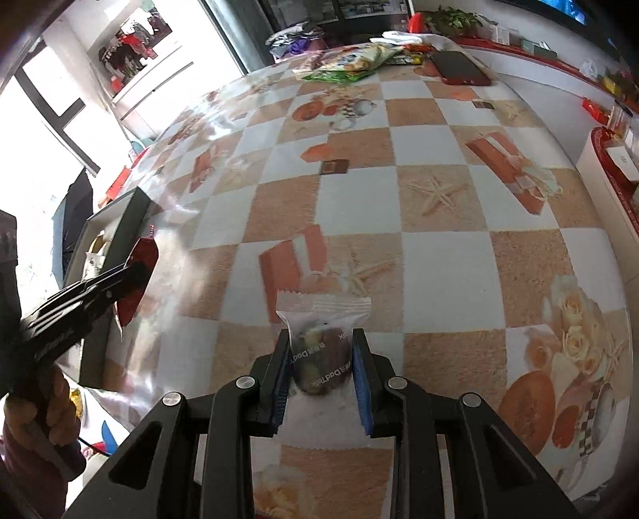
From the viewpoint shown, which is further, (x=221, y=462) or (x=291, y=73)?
(x=291, y=73)

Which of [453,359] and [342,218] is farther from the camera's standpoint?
[342,218]

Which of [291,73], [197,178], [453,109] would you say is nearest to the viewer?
[453,109]

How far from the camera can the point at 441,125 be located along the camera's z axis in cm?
19.0

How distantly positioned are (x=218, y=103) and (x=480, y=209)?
547 millimetres

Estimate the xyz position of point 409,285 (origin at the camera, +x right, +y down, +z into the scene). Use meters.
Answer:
(0.051, 0.007, 0.139)

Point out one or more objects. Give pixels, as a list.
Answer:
- clear date packet (322, 343)

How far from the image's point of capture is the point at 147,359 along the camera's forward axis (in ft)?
0.57

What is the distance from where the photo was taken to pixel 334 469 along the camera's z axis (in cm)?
10.3

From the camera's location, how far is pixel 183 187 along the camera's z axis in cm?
27.4

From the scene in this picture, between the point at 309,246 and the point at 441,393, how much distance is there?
0.412 feet

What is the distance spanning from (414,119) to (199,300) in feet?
0.87

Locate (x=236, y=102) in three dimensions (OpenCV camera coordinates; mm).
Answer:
(-166, -331, 372)

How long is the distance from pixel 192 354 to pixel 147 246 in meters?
0.09

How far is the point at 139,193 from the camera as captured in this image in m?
0.27

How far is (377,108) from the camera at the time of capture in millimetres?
227

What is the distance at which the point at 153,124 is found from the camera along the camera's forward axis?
1516 millimetres

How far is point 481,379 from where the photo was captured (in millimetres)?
103
